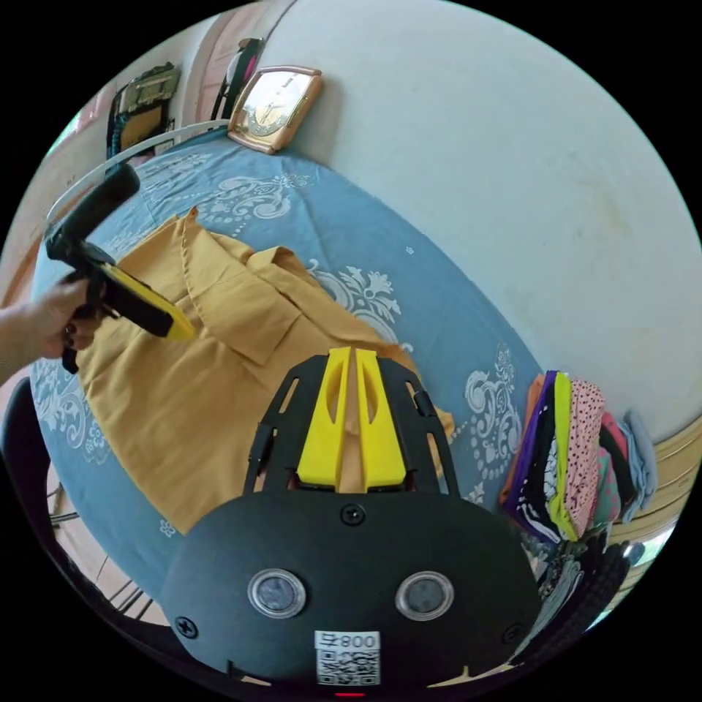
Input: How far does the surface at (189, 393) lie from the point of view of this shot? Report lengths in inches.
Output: 9.7
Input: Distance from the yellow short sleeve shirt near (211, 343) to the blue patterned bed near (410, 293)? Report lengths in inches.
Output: 17.7
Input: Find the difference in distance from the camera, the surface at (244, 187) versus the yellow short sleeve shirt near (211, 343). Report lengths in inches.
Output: 6.4
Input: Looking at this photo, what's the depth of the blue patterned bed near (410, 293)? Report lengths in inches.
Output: 19.4
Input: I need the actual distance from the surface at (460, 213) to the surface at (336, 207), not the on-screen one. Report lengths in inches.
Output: 16.3
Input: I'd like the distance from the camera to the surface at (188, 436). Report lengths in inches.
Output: 8.8
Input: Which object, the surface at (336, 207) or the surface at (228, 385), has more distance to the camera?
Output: surface at (336, 207)
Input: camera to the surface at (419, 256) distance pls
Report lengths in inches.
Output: 22.4
